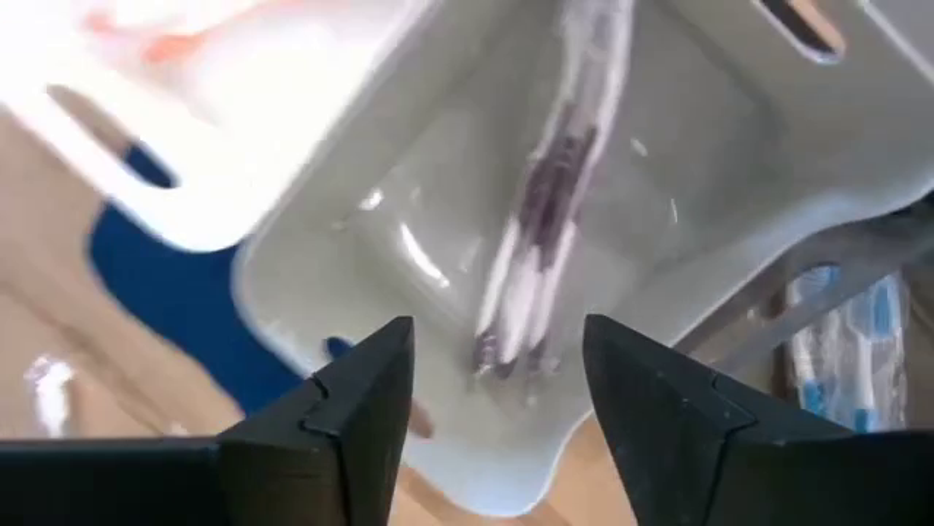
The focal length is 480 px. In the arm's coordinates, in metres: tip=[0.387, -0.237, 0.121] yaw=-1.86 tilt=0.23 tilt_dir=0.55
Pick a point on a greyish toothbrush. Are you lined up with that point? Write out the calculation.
Greyish toothbrush: at (543, 219)
Where the gripper would land: (530, 251)
Gap right in the picture ~ 0.006 m
Gap up in the picture ~ 0.015 m
Picture right, in the arm's axes = (cos(yaw), sin(yaw)) = (cos(-1.86), sin(-1.86)) = (-0.285, -0.958)
Picture up, in the arm's axes = (-sin(yaw), cos(yaw)) = (0.958, -0.285)
Move = gap right * picture right + gap up * picture up = 0.006 * (-0.285, -0.958) + 0.015 * (0.958, -0.285) = (0.013, -0.010) m
New position = tip + move = (0.387, -0.237) + (0.013, -0.010) = (0.400, -0.247) m
Distance to move = sqrt(0.013**2 + (-0.010)**2) = 0.016 m
Lined up (within 0.02 m)? 0.016 < 0.02, so yes
